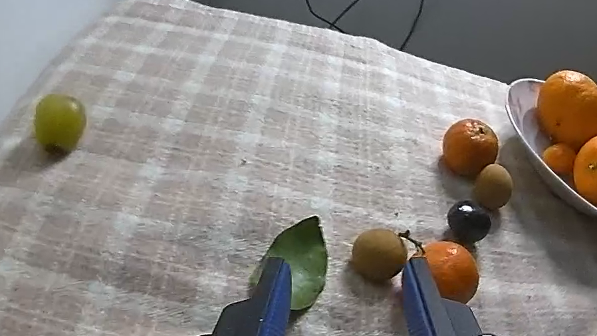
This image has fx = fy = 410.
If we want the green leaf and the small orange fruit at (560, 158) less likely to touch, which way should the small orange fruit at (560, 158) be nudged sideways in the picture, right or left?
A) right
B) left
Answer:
A)
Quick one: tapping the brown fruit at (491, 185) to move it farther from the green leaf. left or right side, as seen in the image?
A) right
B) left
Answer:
B)
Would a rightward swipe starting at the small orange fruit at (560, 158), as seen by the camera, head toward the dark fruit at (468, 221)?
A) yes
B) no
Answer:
B)
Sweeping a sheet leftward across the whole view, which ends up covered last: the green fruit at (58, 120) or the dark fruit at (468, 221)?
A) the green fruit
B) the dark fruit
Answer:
A)
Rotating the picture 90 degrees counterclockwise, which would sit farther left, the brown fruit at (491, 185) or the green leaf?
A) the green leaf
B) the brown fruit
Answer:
B)
